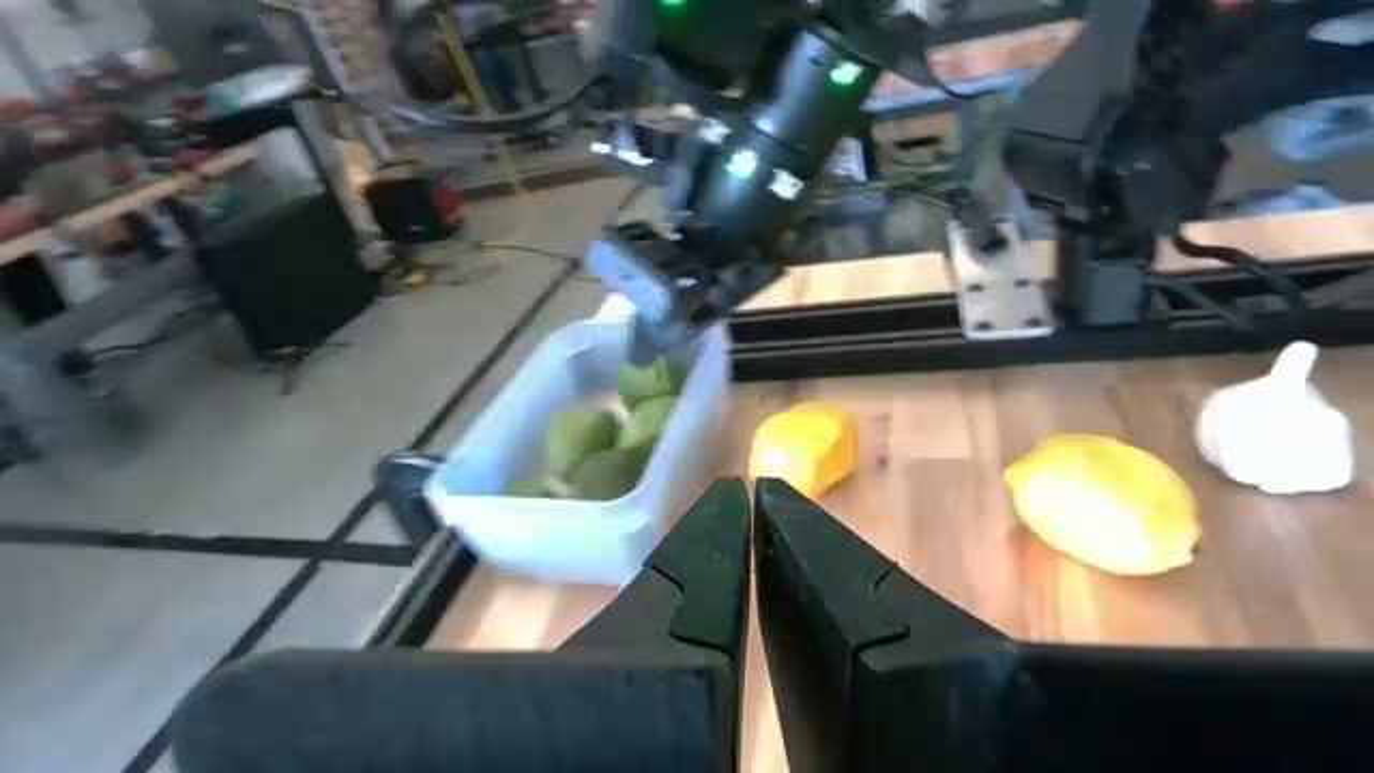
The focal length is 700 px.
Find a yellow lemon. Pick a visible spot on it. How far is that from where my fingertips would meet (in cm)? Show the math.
Where the fingertips would meet: pixel (756, 514), depth: about 11.0 cm
Yellow lemon: pixel (1104, 501), depth: about 28.9 cm
Forward = object depth - fingertip depth = 28.9 - 11.0 = 17.9 cm
Right of the fingertips: about 16.2 cm
Down from the fingertips: about 2.6 cm
Distance = sqrt(forward^2 + right^2 + down^2) = sqrt(17.9^2 + 16.2^2 + 2.6^2) = 24.3 cm
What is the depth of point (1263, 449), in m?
0.311
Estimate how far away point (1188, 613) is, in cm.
28.0
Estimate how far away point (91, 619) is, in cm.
191.1
